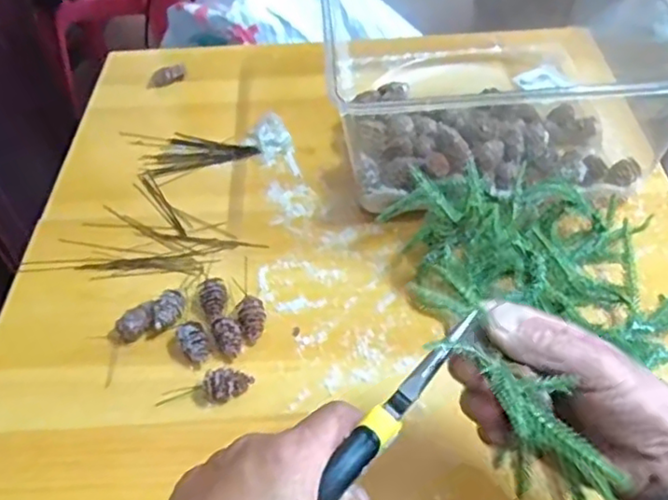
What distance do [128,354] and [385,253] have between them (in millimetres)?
227

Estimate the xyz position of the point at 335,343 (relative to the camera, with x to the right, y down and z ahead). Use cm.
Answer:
(0.1, 7.3, 50.8)

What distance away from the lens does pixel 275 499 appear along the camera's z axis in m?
0.27

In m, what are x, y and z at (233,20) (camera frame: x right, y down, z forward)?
(-0.142, -0.324, 0.921)

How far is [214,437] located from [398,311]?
17.3cm

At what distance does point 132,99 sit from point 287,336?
37.4 cm

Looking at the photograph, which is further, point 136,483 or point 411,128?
point 411,128

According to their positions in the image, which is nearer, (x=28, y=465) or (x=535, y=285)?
(x=28, y=465)

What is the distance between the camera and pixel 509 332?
330 millimetres

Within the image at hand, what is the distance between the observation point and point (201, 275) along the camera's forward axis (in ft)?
1.81

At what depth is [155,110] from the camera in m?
0.72

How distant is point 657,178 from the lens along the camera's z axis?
2.010 ft

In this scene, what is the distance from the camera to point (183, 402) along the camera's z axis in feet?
1.57

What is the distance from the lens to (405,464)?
436 millimetres

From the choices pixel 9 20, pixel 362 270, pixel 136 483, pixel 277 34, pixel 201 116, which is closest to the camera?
pixel 136 483

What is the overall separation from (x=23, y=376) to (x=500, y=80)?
0.56m

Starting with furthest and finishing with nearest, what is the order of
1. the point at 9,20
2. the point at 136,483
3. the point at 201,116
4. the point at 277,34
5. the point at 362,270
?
the point at 9,20 → the point at 277,34 → the point at 201,116 → the point at 362,270 → the point at 136,483

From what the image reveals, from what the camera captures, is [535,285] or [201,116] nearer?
[535,285]

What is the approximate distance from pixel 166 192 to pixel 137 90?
17.7 centimetres

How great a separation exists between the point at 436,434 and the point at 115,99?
1.698ft

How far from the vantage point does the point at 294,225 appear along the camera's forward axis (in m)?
0.59

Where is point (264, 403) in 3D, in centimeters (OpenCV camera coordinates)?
(-5.1, 11.2, 47.5)

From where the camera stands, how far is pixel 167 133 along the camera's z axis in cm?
69.3
